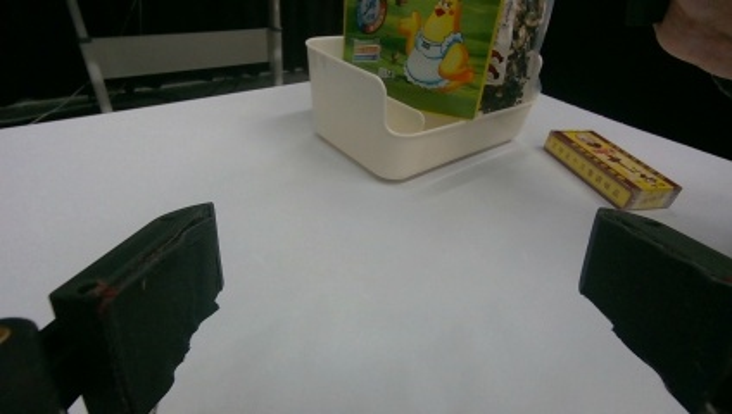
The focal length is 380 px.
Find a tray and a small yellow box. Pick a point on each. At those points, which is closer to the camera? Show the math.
Tray: pixel (380, 130), depth ≈ 30.2 cm
Small yellow box: pixel (612, 169), depth ≈ 35.4 cm
Comparison: 30.2 < 35.4
Answer: tray
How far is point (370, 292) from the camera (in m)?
0.230
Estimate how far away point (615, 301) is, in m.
0.080
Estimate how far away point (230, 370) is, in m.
0.181
